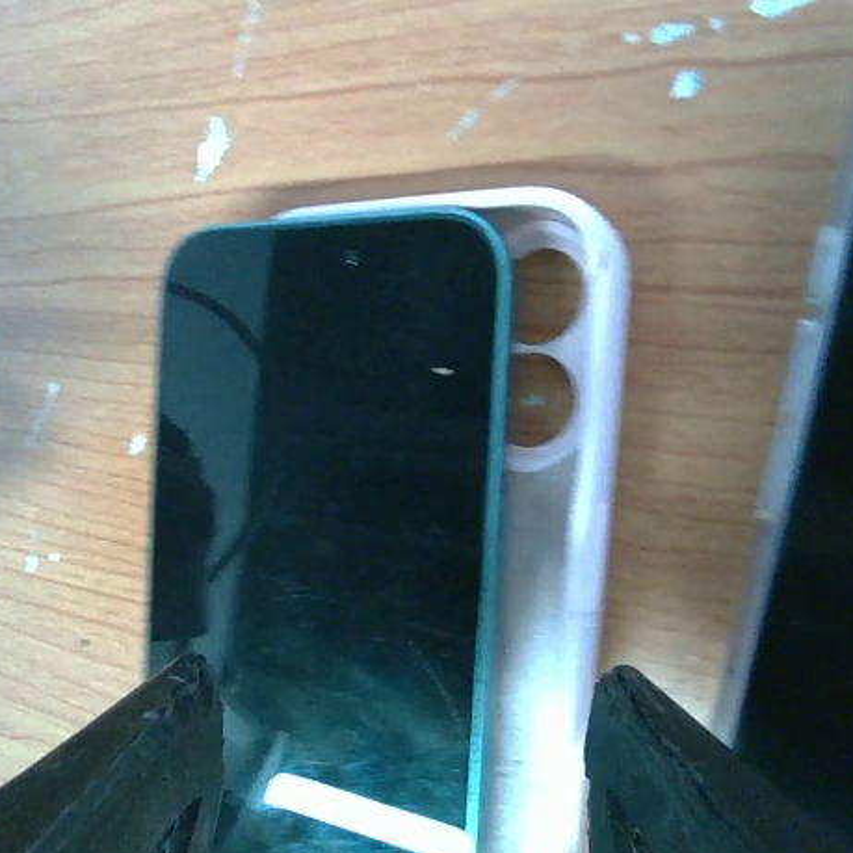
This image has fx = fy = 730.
The lateral shift required before the jaws line up with the case located at <558, 493> is 2.5 cm to the right.
The case located at <558, 493> lies ahead of the gripper tips, along the gripper axis, by 3.6 cm.
According to the wrist camera, the case located at <558, 493> sits relative to the claw's center line at 0.8 cm up.
